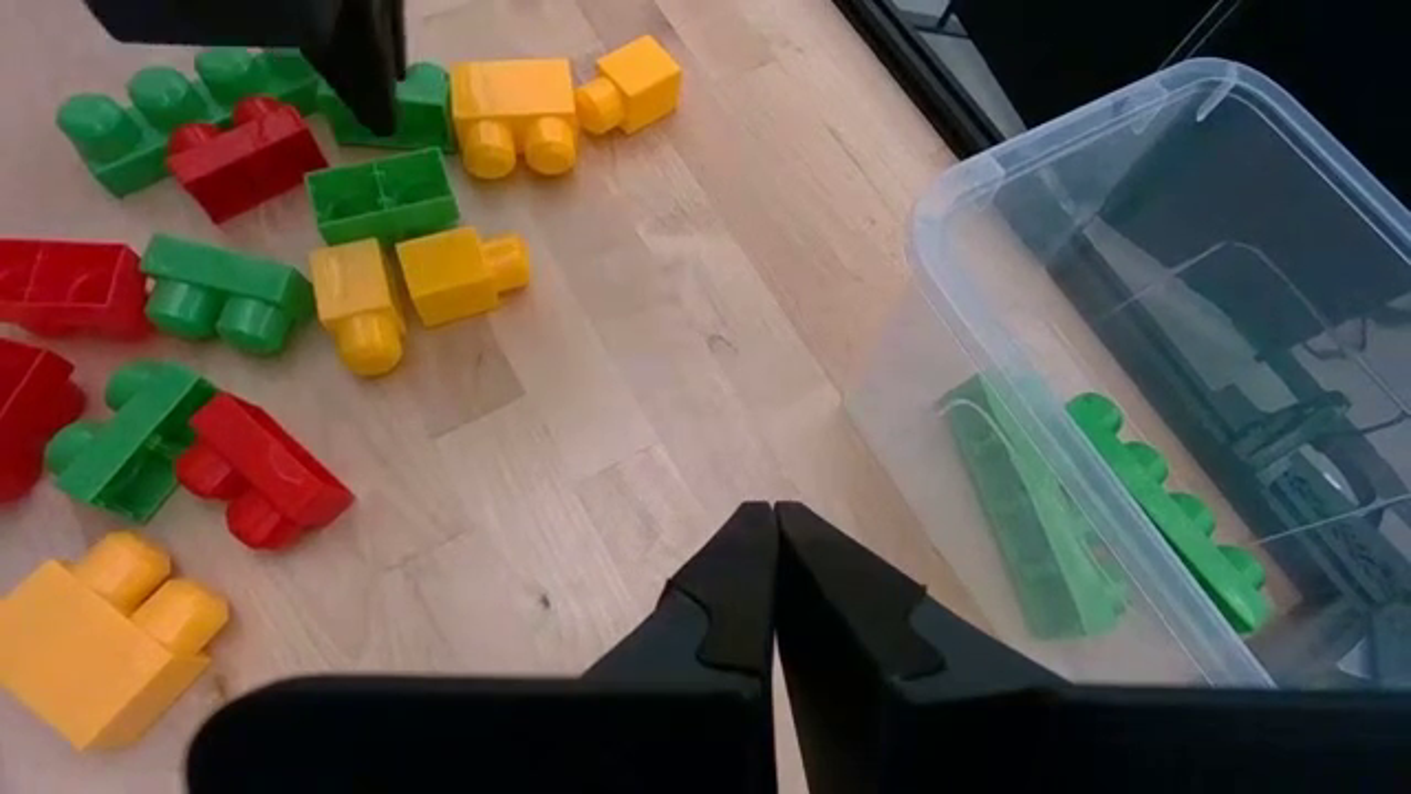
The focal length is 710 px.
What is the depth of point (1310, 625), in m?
0.336
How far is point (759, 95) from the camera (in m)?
0.437
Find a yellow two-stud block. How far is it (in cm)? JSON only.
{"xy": [111, 627], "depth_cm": 26.1}
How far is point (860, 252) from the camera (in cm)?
40.5
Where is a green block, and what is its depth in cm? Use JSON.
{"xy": [111, 459], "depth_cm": 28.0}
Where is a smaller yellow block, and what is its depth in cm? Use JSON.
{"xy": [464, 272], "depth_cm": 33.3}
